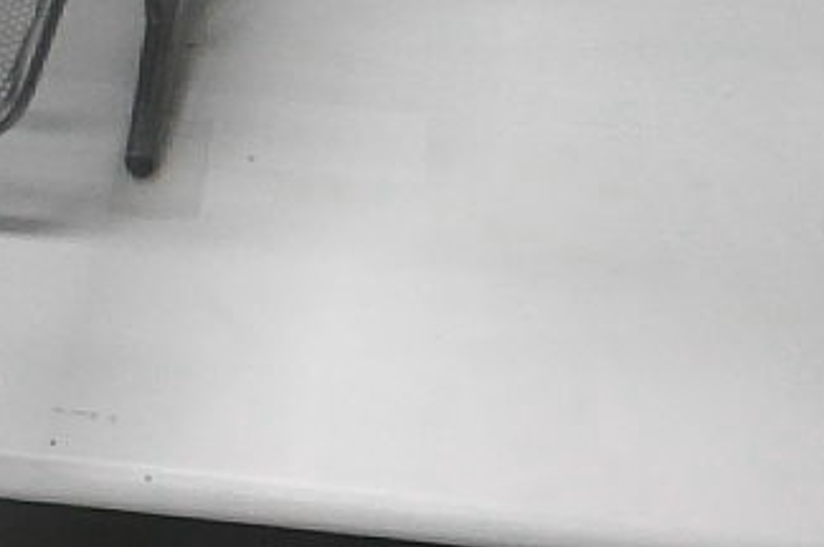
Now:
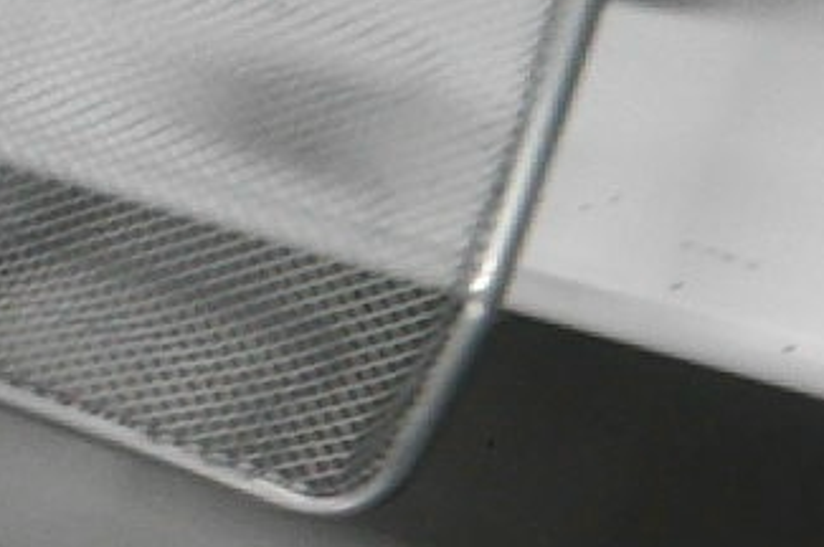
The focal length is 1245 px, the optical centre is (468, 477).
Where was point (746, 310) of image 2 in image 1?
[114, 454]
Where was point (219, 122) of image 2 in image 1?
out of view
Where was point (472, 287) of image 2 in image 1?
out of view
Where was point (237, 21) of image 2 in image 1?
out of view
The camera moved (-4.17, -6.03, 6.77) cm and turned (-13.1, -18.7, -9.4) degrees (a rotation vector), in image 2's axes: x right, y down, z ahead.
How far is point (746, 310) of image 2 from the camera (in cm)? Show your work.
Same point in image 1: (114, 454)
Lens distortion: small
Without the rotation = (114, 454) rotated by (13.1, 18.7, 9.4) degrees = (557, 143)
Shift in x = 557 - 746 = -189 px
Pixels from centre = 557 - 468 = 89 px
Depth = (focal length * move right - pixels from centre * move ahead) / shift = (1245 * (-4.17) - 89 * 6.77) / (-189) = (-5191.65 - 602.53) / (-189) = -5794.18 / (-189) = 30.7 cm
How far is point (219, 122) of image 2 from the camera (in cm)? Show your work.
Same point in image 1: out of view, so can't triangulate
Estimated depth: about 35.5 cm
